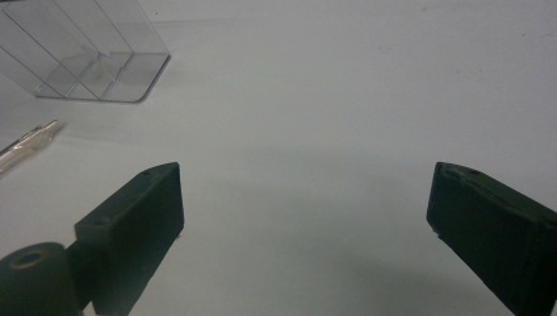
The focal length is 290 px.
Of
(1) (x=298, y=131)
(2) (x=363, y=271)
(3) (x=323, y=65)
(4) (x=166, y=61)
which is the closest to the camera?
(2) (x=363, y=271)

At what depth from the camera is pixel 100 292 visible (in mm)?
61

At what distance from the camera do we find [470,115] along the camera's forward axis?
15.9 cm

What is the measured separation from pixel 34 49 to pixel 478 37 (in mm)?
303

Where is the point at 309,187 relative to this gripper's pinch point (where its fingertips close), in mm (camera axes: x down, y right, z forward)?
(10, 8, 44)

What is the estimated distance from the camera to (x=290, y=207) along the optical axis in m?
0.153

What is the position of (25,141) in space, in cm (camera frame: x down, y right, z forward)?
(-1.2, -19.6, 22.0)

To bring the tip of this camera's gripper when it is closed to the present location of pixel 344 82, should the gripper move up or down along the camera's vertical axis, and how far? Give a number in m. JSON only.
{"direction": "up", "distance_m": 0.057}

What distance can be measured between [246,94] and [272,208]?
9.2 cm

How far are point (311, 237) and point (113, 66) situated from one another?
21.5cm

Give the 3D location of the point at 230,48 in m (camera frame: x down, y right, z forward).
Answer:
(-0.092, -0.040, 0.239)

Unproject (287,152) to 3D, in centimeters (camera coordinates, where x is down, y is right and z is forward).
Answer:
(-0.3, 0.5, 17.2)

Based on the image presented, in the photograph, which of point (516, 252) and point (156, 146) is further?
point (156, 146)

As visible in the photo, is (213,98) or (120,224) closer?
(120,224)

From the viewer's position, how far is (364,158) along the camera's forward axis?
15.9 cm

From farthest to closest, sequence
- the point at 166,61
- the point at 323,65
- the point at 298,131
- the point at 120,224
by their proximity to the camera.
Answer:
the point at 166,61, the point at 323,65, the point at 298,131, the point at 120,224

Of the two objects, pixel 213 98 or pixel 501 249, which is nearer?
pixel 501 249

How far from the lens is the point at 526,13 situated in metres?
0.189

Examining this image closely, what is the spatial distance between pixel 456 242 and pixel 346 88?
127 millimetres

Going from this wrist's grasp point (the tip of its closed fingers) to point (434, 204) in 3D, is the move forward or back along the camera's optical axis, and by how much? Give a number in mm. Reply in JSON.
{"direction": "back", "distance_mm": 22}

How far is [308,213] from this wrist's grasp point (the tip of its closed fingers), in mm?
43

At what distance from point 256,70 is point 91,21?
0.127m

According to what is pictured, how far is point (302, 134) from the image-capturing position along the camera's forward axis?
0.578ft

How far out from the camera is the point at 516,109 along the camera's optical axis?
15.4cm

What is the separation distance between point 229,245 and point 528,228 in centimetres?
12.2

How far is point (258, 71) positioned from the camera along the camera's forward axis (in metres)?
0.216

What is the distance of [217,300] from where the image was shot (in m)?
0.135
